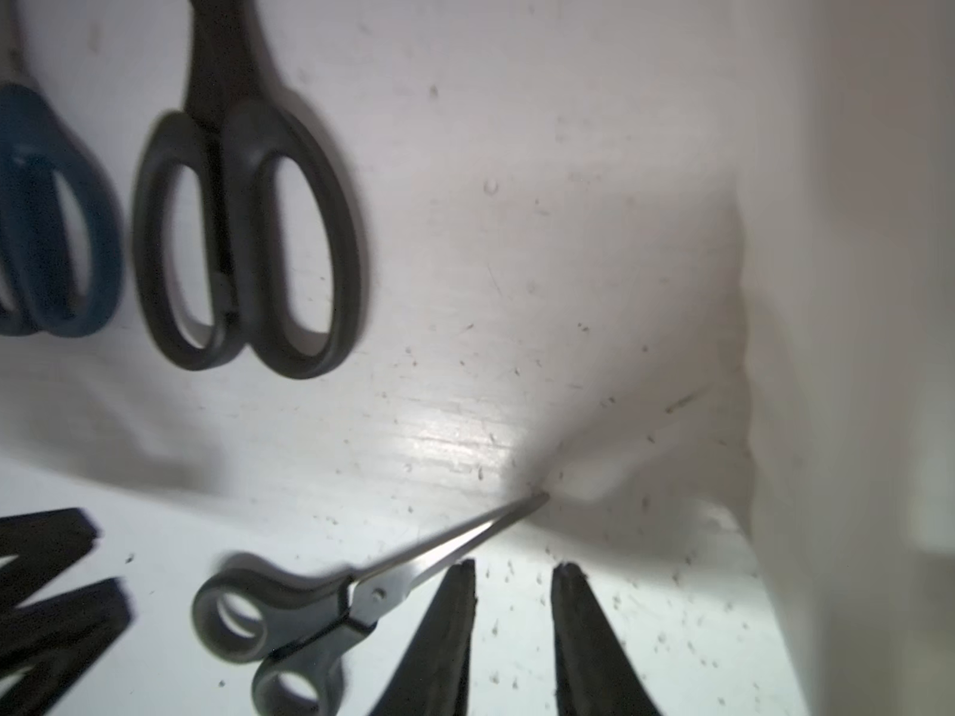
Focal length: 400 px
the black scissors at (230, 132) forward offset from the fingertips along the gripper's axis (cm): 4.5
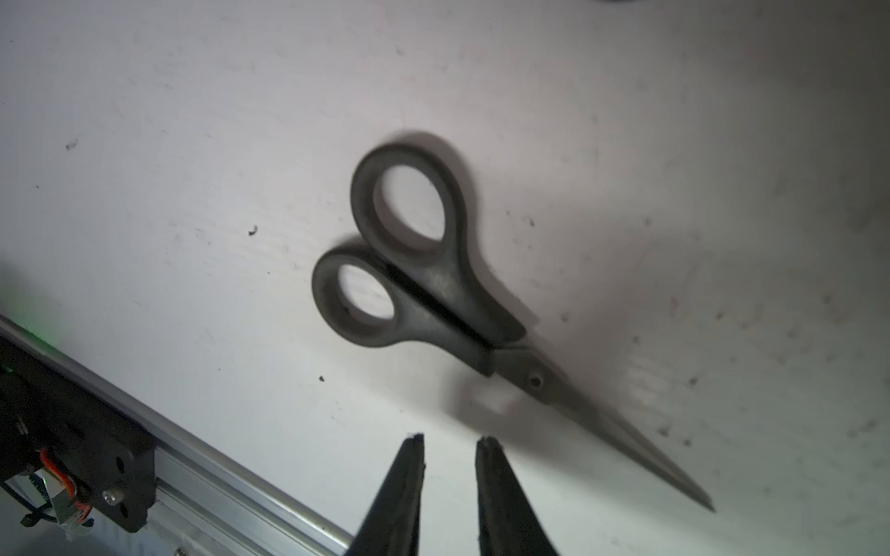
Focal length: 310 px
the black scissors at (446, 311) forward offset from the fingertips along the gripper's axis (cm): 1.9
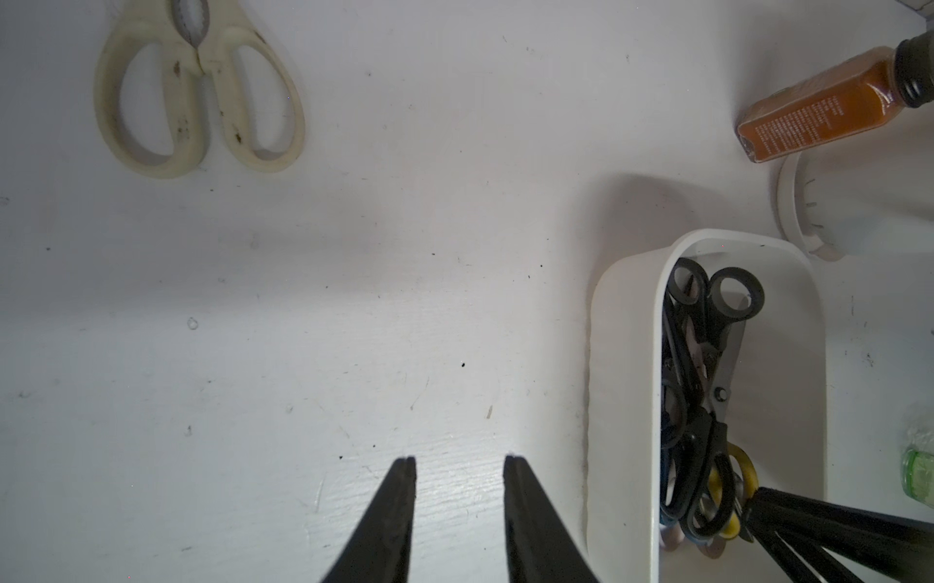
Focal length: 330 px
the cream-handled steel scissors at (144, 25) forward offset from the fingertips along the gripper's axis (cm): 12.2
